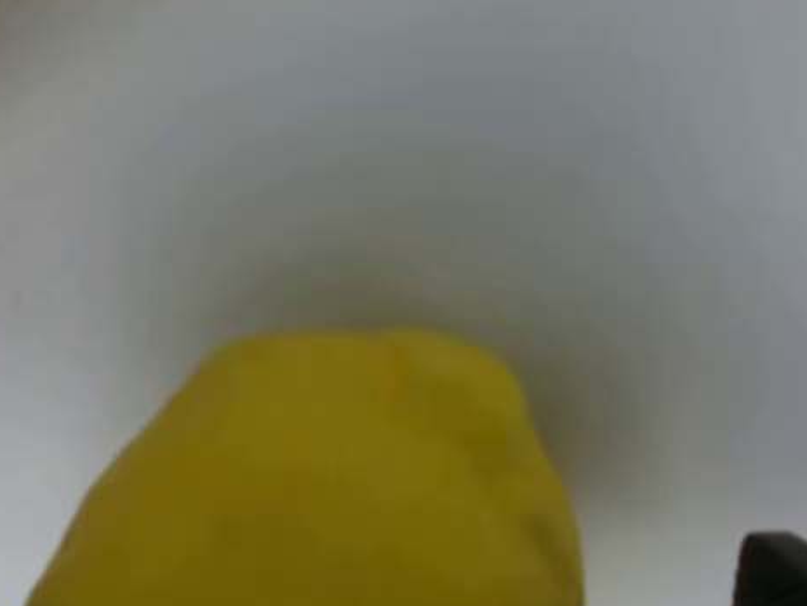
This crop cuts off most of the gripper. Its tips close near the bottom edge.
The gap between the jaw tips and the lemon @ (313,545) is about 23 mm.
